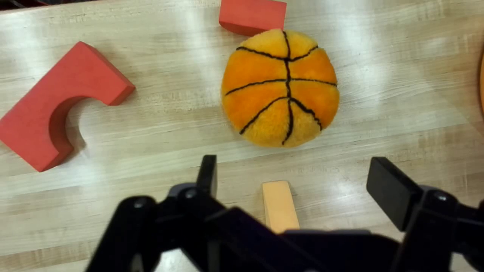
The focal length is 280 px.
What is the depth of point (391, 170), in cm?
14.0
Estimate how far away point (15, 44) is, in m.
0.344
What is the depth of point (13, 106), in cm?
31.8
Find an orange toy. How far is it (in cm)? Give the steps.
Pixel: (83, 76)
Edges: (17, 154), (109, 62)
Size in the image = √((109 - 17)² + (154 - 62)²) = 130 px
True size ≈ 15.2 cm
Distance from the camera = focal length × true size / size in the image = 280 × 15.2 / 130 = 32.7 cm
